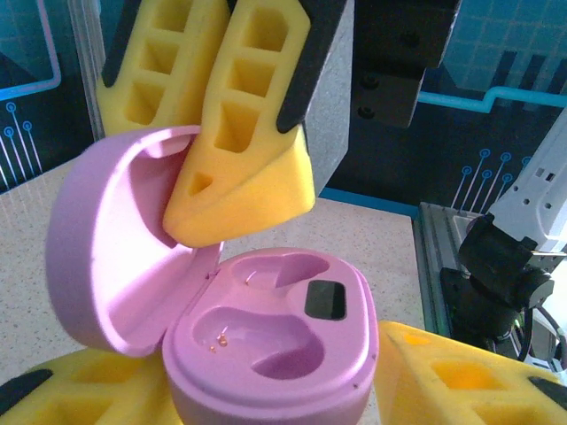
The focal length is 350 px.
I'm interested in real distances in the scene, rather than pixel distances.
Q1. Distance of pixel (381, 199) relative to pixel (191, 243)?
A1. Pixel (191, 243) and pixel (381, 199) sit about 68.4 cm from each other.

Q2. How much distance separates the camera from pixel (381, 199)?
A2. Pixel (381, 199) is at a depth of 72.7 cm.

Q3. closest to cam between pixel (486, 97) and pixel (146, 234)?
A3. Between pixel (486, 97) and pixel (146, 234), the one that comes first in depth is pixel (146, 234).

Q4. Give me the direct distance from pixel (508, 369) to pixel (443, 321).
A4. Taking depth into account, pixel (508, 369) and pixel (443, 321) are 42.4 cm apart.

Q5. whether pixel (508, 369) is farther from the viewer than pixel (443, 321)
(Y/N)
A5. N.

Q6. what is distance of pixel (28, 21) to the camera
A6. The camera is separated from pixel (28, 21) by 59.4 cm.

